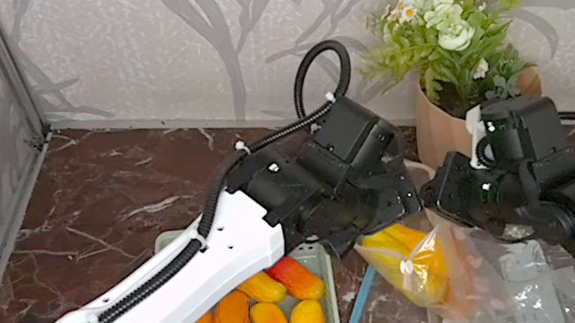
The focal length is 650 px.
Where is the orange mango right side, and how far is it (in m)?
(306, 319), 0.919 m
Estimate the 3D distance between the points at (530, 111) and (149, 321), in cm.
36.9
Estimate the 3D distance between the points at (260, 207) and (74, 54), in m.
0.77
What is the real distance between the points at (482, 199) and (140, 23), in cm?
69.8
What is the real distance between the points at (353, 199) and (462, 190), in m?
0.14
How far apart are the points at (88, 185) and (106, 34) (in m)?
0.26
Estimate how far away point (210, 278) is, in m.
0.50
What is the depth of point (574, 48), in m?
1.15
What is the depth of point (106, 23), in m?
1.10
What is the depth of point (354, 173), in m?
0.61
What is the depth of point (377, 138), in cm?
60.1
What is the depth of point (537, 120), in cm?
58.5
